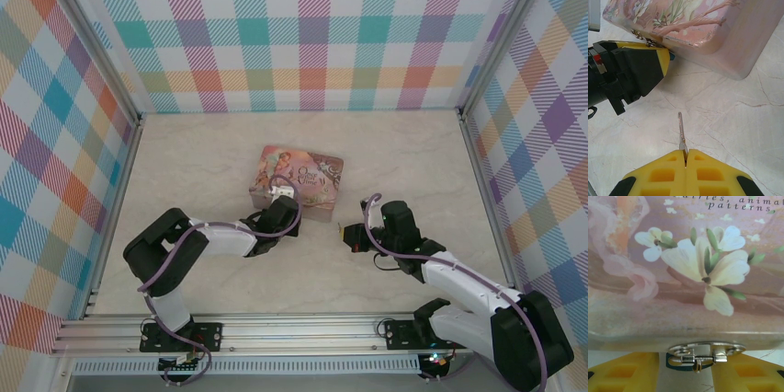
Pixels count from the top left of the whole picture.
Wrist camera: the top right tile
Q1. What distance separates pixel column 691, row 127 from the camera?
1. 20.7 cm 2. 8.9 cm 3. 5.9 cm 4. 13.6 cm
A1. 1

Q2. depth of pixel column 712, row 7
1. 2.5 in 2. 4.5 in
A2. 2

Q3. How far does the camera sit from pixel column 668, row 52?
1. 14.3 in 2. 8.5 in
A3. 2

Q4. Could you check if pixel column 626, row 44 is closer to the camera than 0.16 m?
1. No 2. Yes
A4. 1

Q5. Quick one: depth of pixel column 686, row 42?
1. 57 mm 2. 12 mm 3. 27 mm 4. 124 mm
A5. 4

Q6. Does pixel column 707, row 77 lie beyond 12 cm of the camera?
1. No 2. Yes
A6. 2

